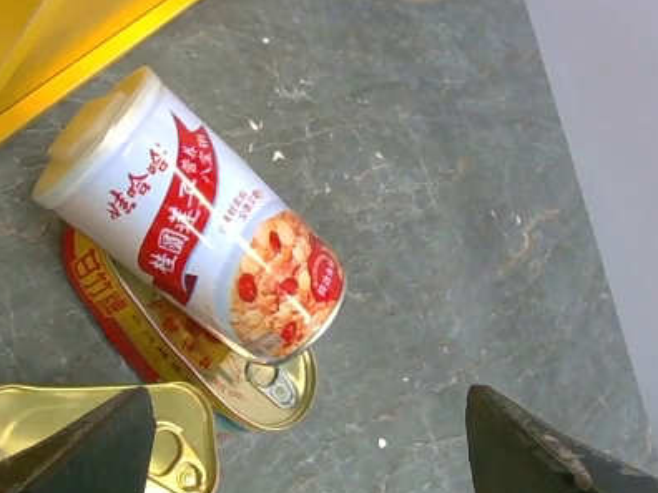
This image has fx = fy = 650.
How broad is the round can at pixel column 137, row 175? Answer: The round can at pixel column 137, row 175: about 6.0 cm.
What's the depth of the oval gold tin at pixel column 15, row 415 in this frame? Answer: About 23.1 cm.
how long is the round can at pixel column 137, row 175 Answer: My estimate is 12.7 cm.
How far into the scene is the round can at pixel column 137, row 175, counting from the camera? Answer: That's 22.7 cm.
